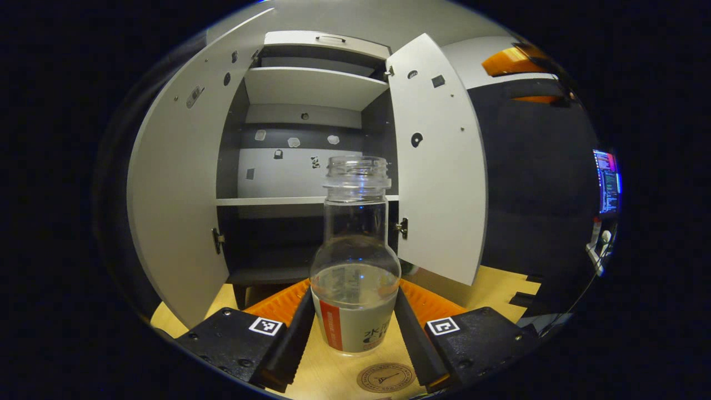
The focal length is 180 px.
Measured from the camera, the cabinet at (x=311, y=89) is 50 cm away.
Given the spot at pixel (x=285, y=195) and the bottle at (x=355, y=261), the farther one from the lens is the spot at pixel (x=285, y=195).
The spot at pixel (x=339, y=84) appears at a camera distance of 48 cm.
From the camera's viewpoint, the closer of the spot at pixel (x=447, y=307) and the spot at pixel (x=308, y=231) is the spot at pixel (x=447, y=307).
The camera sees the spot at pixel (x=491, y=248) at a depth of 79 cm.
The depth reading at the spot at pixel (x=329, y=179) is 10 cm.
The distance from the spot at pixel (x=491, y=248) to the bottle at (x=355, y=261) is 109 cm.
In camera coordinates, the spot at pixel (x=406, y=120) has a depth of 41 cm.
